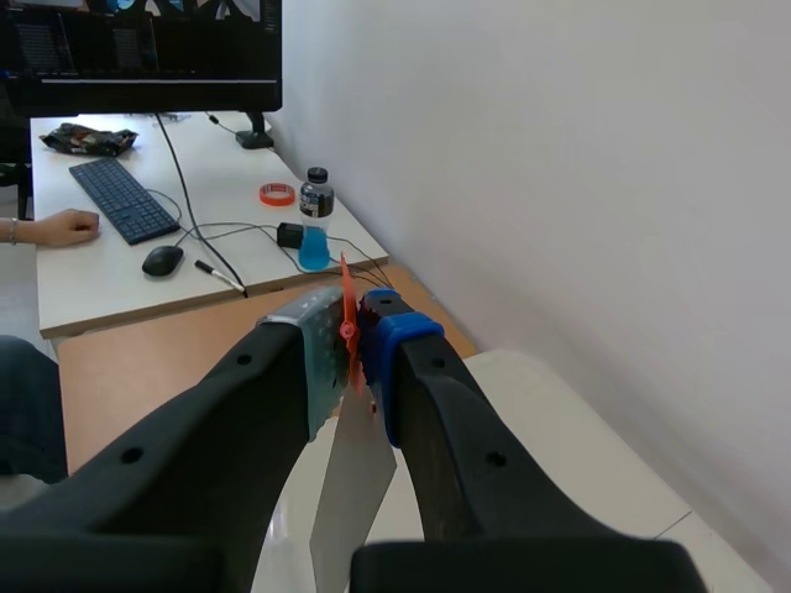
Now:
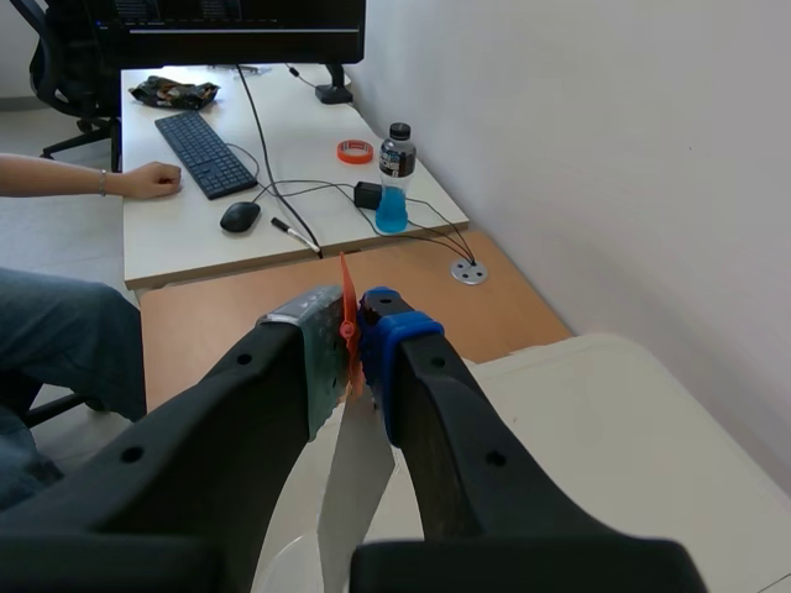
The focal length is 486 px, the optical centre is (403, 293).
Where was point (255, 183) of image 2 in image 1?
[177, 227]
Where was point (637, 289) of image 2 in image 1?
[536, 309]
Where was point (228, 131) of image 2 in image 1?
[147, 177]
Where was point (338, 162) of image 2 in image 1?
[260, 204]
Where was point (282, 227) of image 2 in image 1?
[206, 269]
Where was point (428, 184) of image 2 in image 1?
[348, 223]
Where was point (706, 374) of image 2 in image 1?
[598, 380]
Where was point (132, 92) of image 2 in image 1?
[44, 139]
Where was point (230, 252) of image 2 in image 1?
[153, 296]
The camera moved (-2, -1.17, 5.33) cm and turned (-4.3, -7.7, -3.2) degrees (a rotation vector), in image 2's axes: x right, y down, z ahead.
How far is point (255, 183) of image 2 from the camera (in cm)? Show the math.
In image 1: (177, 227)
Lens distortion: small
Corrected for the turn = (177, 227) rotated by (4.3, 7.7, 3.2) degrees = (255, 183)
Parallax in x = 255 − 255 = 0 px, too small to triangulate
Depth by eye ≈ 107.5 cm
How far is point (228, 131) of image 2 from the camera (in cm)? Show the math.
In image 1: (147, 177)
Lens distortion: small
Corrected for the turn = (147, 177) rotated by (4.3, 7.7, 3.2) degrees = (228, 134)
Parallax in y = 134 − 131 = 3 px, too small to triangulate
Depth by eye ≈ 124.7 cm
